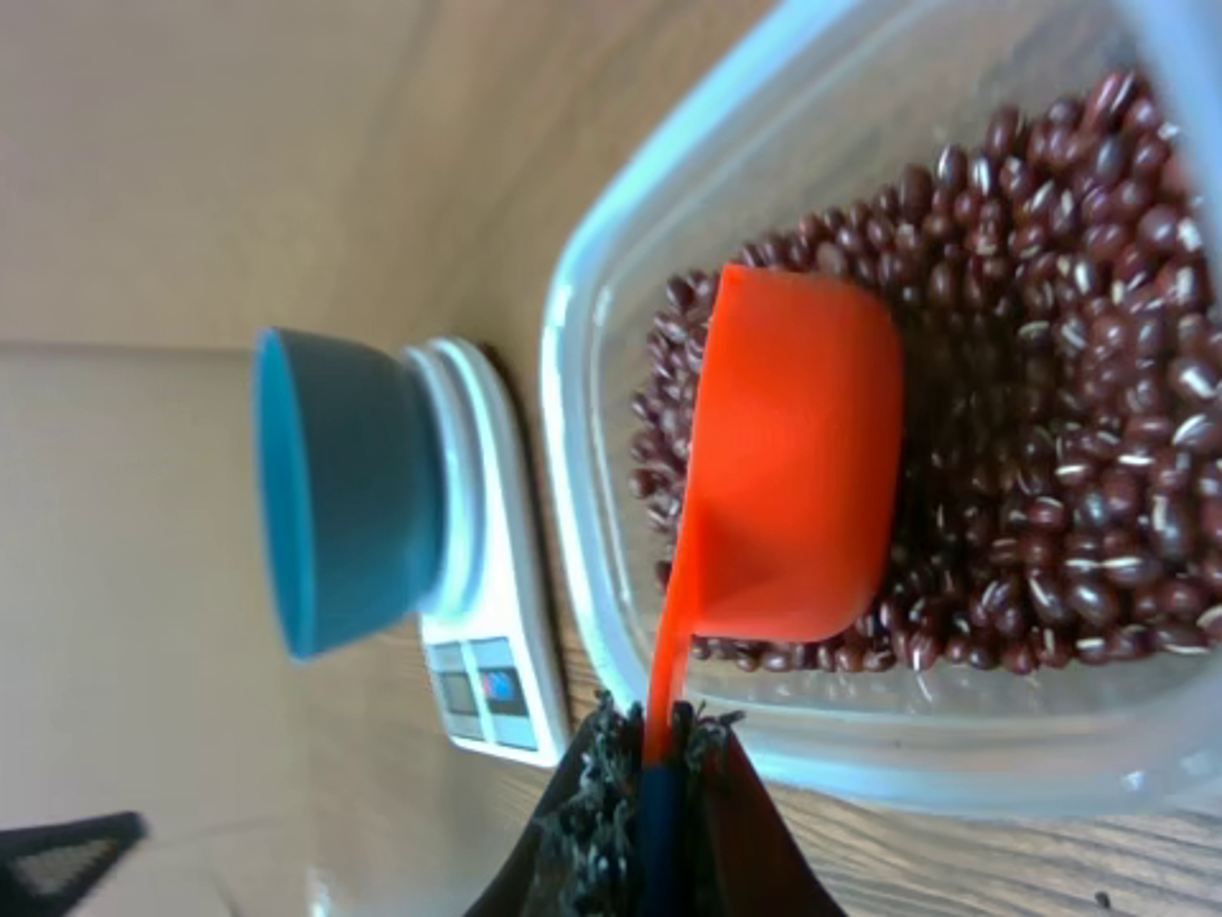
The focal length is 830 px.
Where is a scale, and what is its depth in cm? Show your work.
Location: (479, 610)
Endpoints: (442, 338), (505, 756)
Apparent span = √((505 - 442)² + (756 - 338)²) = 423 px
Real span ≈ 21.4 cm
Distance = focal length × real span / apparent span = 830 × 21.4 / 423 = 42.0 cm
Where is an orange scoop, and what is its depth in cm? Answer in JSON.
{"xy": [798, 416], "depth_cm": 11.5}
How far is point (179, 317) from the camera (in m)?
0.941
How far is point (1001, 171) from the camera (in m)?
0.143
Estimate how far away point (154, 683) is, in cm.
101.8
